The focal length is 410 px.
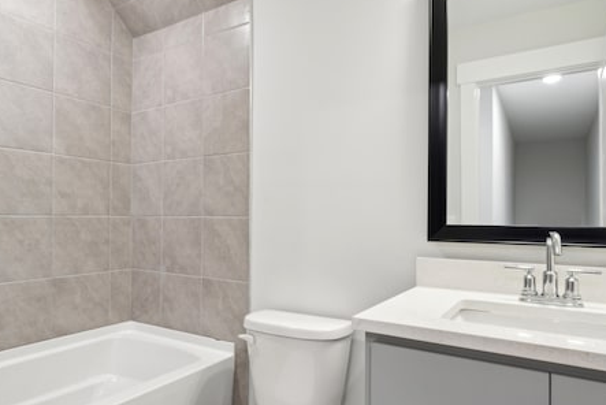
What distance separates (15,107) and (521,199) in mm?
2160

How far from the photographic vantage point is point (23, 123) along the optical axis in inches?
76.3

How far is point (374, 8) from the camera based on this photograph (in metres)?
1.67

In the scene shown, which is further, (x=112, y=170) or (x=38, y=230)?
(x=112, y=170)

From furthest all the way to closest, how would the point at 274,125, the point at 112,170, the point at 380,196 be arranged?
1. the point at 112,170
2. the point at 274,125
3. the point at 380,196

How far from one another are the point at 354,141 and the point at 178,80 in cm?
112

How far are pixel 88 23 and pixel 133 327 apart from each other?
1684 millimetres

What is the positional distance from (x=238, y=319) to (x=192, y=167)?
820 mm

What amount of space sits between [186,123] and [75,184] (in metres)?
0.66

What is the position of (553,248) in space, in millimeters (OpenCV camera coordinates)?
(718, 134, 1184)

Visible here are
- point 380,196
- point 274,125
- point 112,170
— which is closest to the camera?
point 380,196

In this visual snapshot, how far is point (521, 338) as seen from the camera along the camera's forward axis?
2.69ft

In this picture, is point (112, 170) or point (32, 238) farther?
point (112, 170)

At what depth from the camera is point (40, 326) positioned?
195 centimetres

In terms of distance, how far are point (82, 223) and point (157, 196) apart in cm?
41

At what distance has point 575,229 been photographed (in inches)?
49.9

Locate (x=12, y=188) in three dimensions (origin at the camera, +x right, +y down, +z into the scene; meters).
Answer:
(-1.34, -0.06, 1.89)

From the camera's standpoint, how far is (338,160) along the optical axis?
1.73 metres

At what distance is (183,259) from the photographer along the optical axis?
217 centimetres

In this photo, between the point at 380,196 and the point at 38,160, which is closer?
the point at 380,196

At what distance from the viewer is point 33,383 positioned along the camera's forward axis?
182cm

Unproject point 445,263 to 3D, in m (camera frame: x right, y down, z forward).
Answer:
(0.50, 0.22, 1.43)

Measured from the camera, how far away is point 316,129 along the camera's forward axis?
178cm
